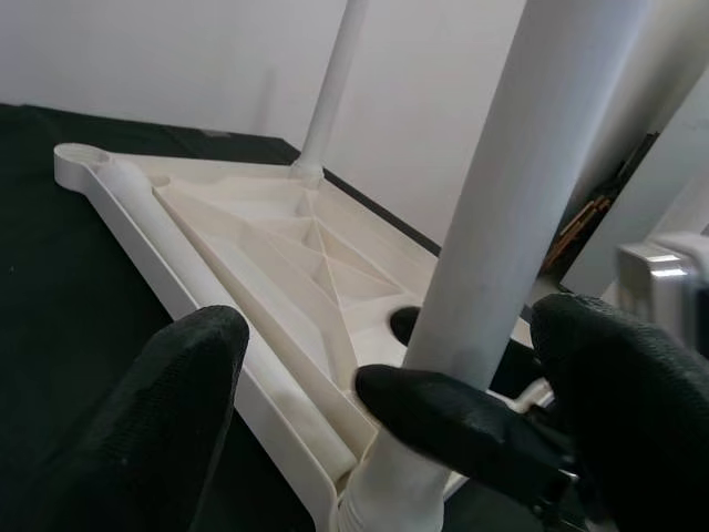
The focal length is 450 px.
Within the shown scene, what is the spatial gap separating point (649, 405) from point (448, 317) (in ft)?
0.337

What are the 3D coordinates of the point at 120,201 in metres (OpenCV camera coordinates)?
(-0.220, -0.055, 0.413)

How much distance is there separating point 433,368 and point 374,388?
0.027 metres

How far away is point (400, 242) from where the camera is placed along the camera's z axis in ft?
1.998

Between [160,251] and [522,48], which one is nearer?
[522,48]

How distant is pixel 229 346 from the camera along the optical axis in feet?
0.290

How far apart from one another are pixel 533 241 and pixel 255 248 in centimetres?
34.6

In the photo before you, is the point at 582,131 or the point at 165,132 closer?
the point at 582,131

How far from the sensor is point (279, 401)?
26.0 centimetres

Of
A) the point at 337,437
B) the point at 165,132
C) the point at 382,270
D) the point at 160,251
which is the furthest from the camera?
the point at 165,132

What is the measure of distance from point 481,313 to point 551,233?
3.7 cm

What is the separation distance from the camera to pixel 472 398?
15.1 cm

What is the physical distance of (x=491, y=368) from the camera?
17.3 centimetres

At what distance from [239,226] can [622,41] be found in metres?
0.399

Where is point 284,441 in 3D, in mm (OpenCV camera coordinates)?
(-41, 99, 246)

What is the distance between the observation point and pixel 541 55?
0.138m

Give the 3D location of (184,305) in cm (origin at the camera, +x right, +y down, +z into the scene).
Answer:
(-12.3, 3.1, 31.6)

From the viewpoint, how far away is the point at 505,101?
14.7 centimetres

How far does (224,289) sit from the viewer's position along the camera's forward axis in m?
0.343

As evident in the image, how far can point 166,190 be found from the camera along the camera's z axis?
447mm

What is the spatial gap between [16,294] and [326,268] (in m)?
0.262

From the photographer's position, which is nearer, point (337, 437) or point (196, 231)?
point (337, 437)

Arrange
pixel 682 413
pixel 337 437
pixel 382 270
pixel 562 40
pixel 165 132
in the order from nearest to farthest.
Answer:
pixel 682 413 < pixel 562 40 < pixel 337 437 < pixel 382 270 < pixel 165 132
